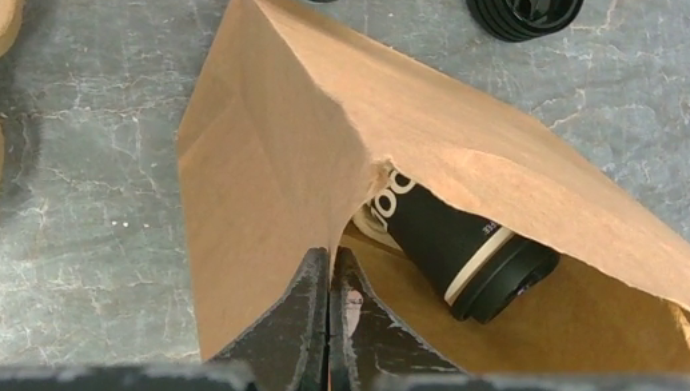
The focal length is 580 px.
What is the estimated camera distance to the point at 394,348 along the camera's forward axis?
0.280 ft

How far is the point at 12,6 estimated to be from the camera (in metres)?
0.30

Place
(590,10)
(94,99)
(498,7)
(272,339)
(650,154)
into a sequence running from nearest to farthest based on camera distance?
(272,339) → (94,99) → (498,7) → (590,10) → (650,154)

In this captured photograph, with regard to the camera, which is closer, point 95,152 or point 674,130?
point 95,152

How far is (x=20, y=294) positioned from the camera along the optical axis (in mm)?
368

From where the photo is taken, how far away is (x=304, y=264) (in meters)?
0.13

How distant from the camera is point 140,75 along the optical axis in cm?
39.6

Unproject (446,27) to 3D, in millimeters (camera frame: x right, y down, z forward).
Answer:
(87, -146, 499)

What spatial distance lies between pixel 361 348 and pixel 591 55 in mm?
565

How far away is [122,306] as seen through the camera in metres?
0.39

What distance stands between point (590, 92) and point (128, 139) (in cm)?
43.3

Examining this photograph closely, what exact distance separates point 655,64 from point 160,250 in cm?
53.1

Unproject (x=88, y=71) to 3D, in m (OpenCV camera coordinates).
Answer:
(-0.172, -0.083, 0.382)

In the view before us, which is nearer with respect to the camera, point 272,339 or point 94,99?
point 272,339

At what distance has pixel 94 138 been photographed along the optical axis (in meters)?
0.39

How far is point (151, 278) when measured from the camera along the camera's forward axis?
15.79 inches

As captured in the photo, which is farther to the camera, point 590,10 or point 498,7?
point 590,10

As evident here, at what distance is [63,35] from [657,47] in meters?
0.57

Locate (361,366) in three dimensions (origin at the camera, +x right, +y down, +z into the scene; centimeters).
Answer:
(0.2, 2.3, 7.8)

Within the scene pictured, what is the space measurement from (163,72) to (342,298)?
0.34m

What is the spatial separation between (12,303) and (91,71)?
16.0cm

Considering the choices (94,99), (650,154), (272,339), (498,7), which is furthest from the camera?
(650,154)

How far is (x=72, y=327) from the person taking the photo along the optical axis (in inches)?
15.00
